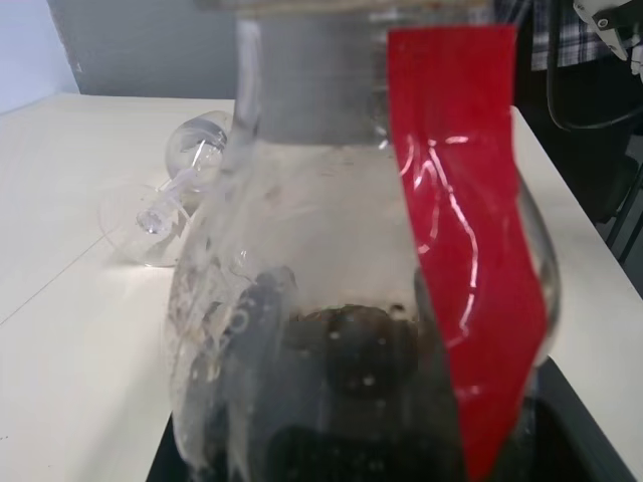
From the camera's viewpoint, is the point at x=119, y=409 closer in than the point at x=26, y=344? Write 1 for yes and 0 for no. -> 1
What distance separates the point at x=79, y=278 from the point at x=119, y=409 (inches)? Leave out the unit. -> 5.1
Depth to the point at x=79, y=278, please. Answer in inches. Leave out the unit. -> 11.5
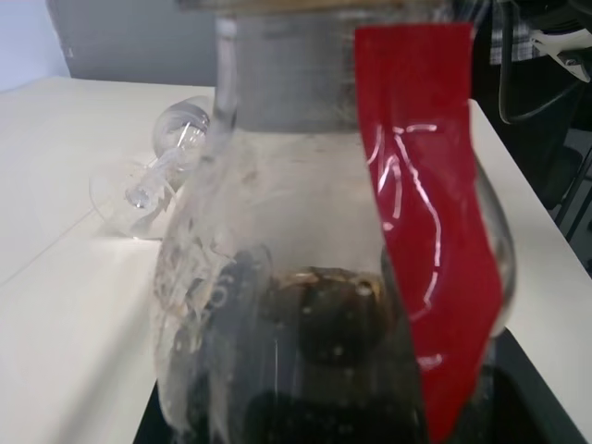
From the camera's viewpoint, is the point at x=146, y=322 closer in than the point at x=522, y=228? Write 1 for yes and 0 for no. -> 1
What distance separates the point at x=573, y=309 from the point at x=273, y=348 (inches)? Leave out the unit. -> 9.9
Depth to the point at x=154, y=215, please. Answer in inches. Leave out the unit. -> 12.4
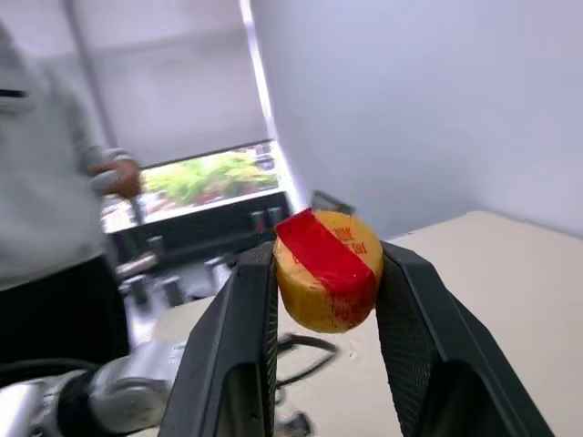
From the camera's viewpoint, is the yellow-and-red cap at pixel x=328, y=269 closer in than the point at x=94, y=267? Write 1 for yes and 0 for no. -> 1
What distance separates the yellow-and-red cap at pixel x=328, y=269 from the point at x=273, y=257 (inches)? Leave out the unit. -> 0.6
Depth to the point at x=273, y=257, please. Answer in inches. Leave out the unit. -> 3.4
